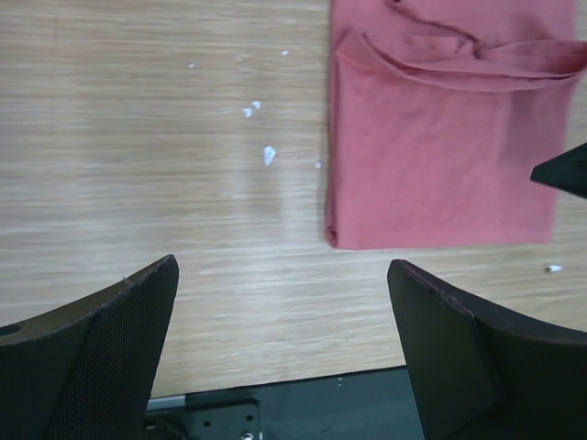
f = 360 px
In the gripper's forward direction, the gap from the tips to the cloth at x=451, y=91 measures 9.1 in.
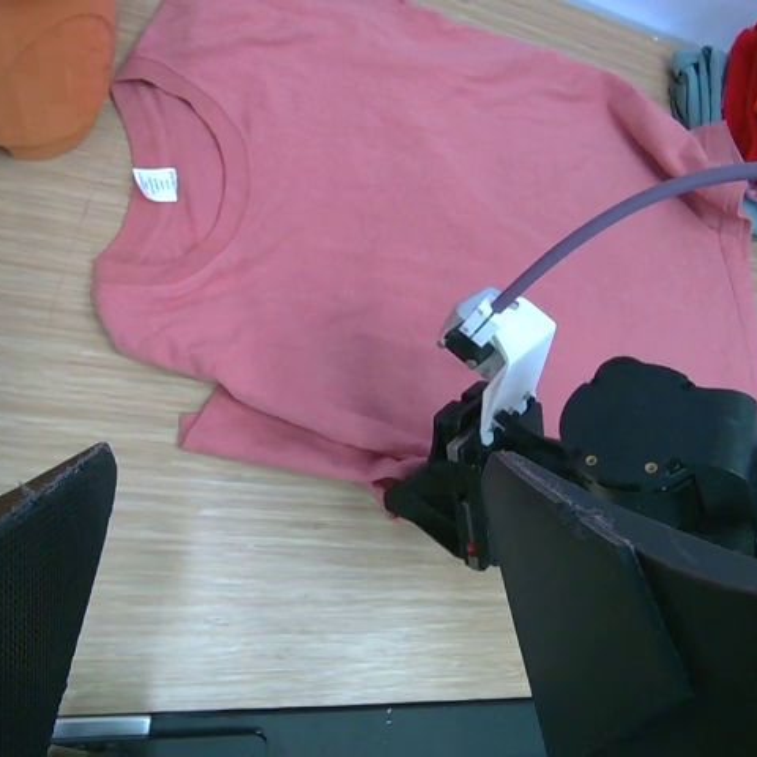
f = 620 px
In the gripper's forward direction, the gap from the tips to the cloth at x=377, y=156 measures 16.0 in.
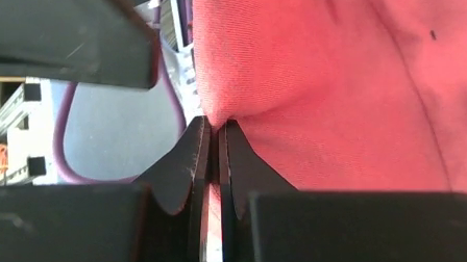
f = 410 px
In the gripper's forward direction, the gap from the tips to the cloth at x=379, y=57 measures 2.2 in.
